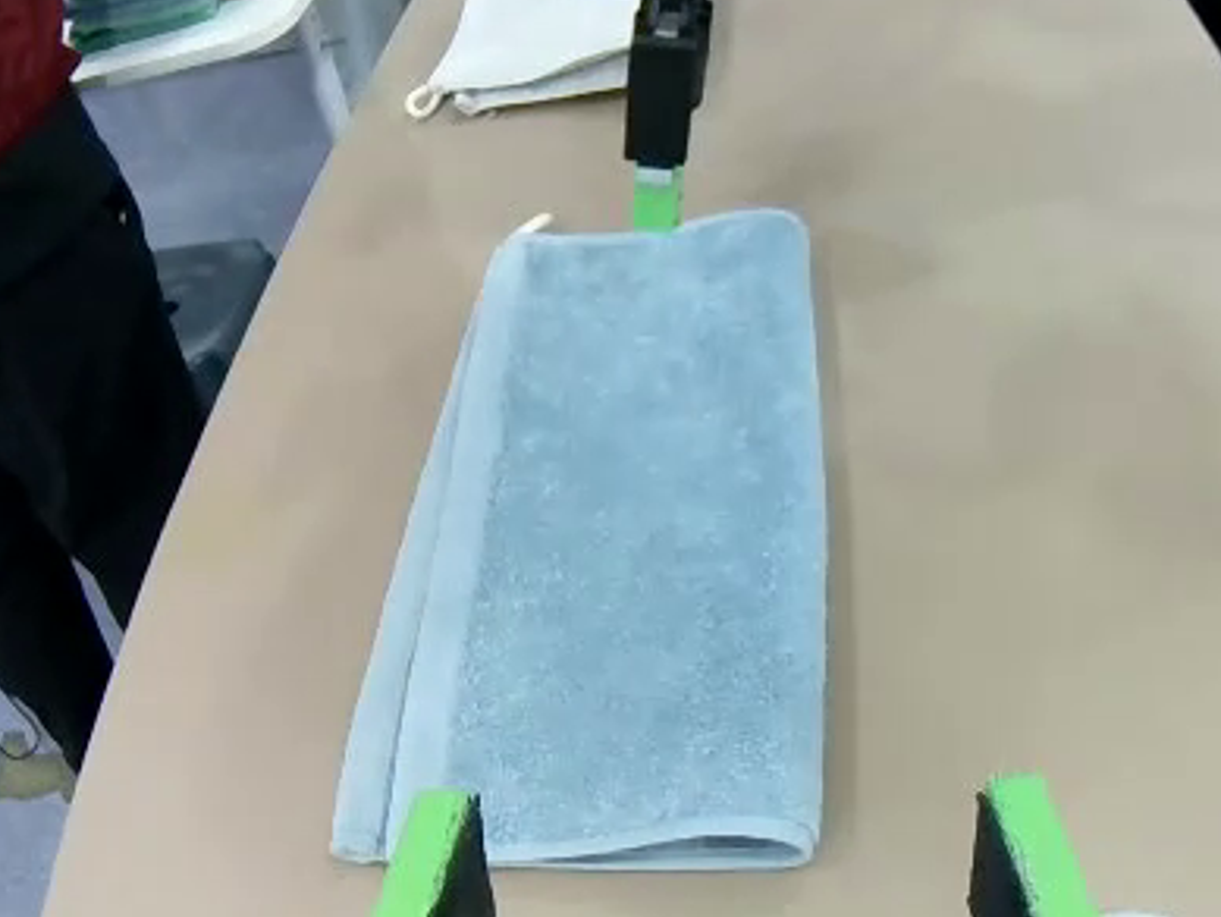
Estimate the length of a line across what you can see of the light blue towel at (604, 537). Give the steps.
Real span ~ 18.0 cm
Edges: (407, 532), (824, 543)
Apparent span = sqrt((824 - 407)**2 + (543 - 532)**2) = 417 px
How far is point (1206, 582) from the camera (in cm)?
43.2
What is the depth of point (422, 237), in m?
0.618
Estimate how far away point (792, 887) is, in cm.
37.3
